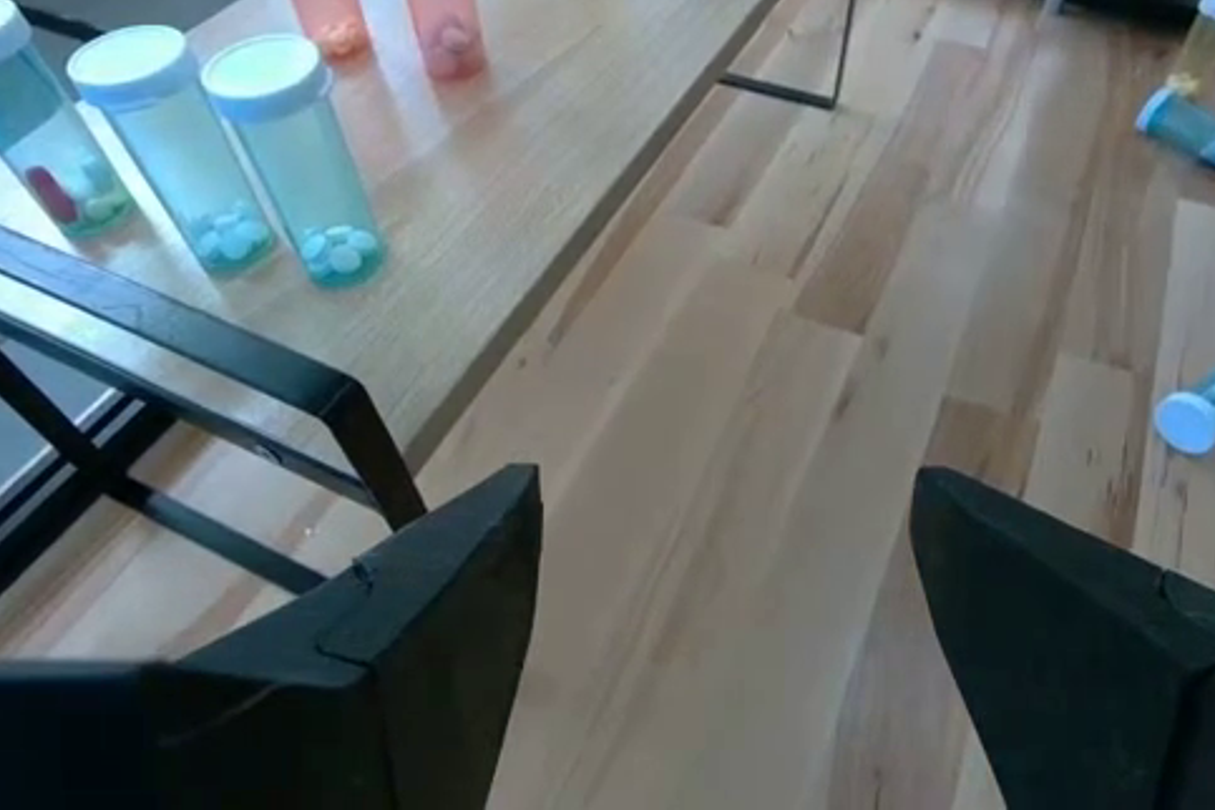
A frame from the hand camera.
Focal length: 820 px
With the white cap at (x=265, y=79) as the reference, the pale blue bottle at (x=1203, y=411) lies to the right in the picture.
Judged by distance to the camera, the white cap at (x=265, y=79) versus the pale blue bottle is closer.
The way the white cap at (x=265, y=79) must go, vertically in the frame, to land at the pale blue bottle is down.
